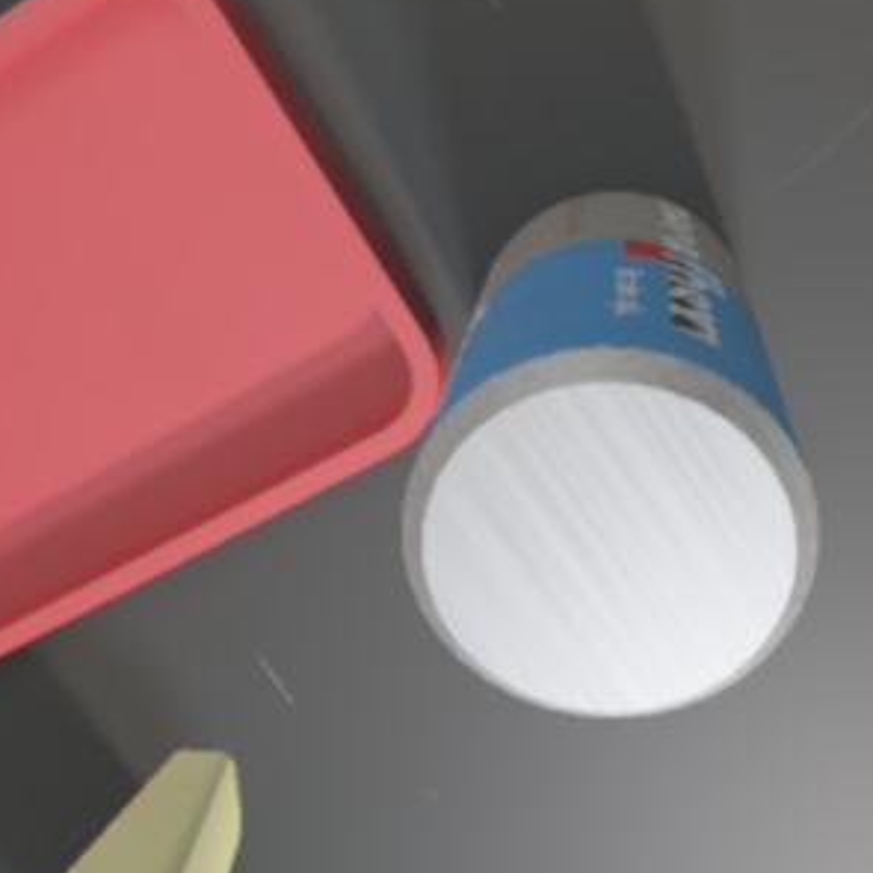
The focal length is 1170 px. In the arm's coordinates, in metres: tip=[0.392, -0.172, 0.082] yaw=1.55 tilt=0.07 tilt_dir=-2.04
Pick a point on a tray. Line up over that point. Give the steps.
Tray: at (69, 327)
Going straight down, the gripper lands at: (611, 606)
Offset right in the image ≈ -0.141 m
Offset up in the image ≈ 0.002 m
Image right, in the arm's axes = (cos(yaw), sin(yaw)) = (cos(1.55), sin(1.55)) = (0.021, 1.000)
Image up, in the arm's axes = (-sin(yaw), cos(yaw)) = (-1.000, 0.021)
Move = offset right × image right + offset up × image up = -0.141 × (0.021, 1.000) + 0.002 × (-1.000, 0.021) = (-0.005, -0.141) m
Target = tip + move = (0.392, -0.172) + (-0.005, -0.141) = (0.387, -0.313) m
Length of the move = √((-0.005)² + (-0.141)²) = 0.141 m
Lined up before the move (within 0.02 m)? 0.141 ≥ 0.02, so no
